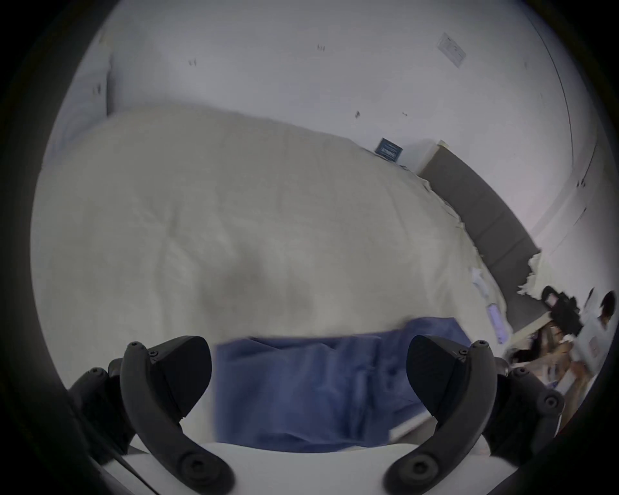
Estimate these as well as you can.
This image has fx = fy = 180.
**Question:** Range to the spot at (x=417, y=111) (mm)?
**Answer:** 794 mm.

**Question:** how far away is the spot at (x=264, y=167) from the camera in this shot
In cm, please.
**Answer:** 43.1 cm.

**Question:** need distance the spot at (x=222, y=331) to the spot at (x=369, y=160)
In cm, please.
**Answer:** 91.5 cm.

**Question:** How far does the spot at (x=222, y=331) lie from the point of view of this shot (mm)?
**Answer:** 195 mm.

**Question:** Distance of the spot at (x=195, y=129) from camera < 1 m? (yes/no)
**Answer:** Yes.

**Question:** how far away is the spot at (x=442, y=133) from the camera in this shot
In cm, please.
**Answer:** 88.6 cm.

